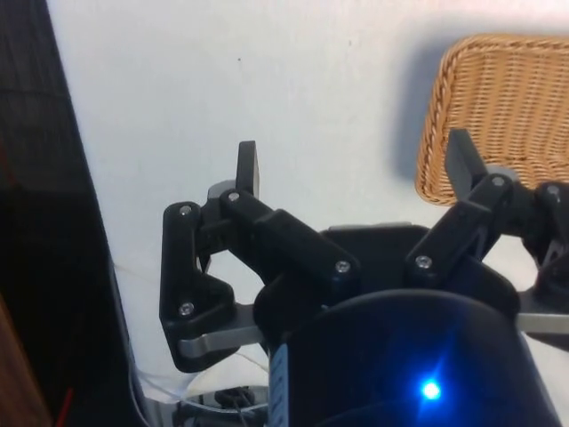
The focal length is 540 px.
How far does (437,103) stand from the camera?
0.513 metres

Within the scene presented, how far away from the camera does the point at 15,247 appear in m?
1.501

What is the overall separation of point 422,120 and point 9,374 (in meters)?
0.833

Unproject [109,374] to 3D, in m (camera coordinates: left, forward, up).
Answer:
(0.399, 1.233, -0.341)

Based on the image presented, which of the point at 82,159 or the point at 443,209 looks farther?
the point at 82,159

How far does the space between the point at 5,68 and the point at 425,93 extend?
3.872 feet

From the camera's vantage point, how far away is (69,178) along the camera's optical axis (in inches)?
62.54

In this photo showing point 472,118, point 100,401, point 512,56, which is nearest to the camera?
point 512,56

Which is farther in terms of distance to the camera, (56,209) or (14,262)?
(56,209)

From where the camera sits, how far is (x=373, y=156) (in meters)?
0.629

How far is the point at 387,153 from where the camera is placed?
2.053 feet

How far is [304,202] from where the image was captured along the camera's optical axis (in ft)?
2.213

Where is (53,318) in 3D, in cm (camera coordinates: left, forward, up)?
(55.7, 130.8, -22.9)

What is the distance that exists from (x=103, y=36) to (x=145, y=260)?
0.310 m

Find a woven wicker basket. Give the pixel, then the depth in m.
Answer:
(498,110), 0.573 m

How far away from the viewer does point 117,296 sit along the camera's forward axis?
2.647ft

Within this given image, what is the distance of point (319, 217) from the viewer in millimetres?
690

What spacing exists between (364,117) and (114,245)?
37.2 cm
